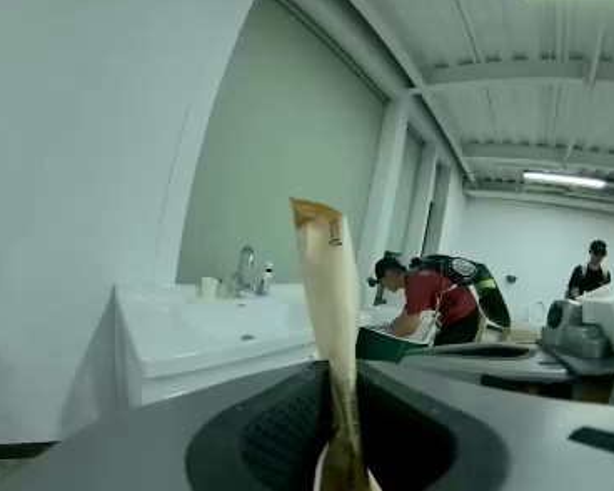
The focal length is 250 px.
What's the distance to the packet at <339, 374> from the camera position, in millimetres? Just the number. 98
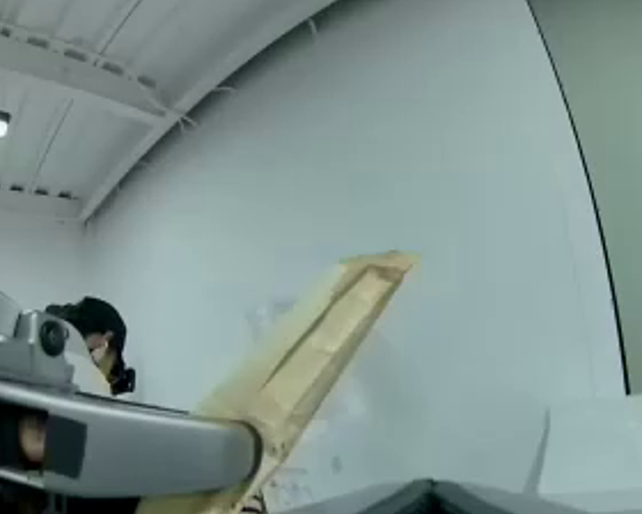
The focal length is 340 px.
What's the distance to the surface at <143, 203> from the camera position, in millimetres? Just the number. 2724
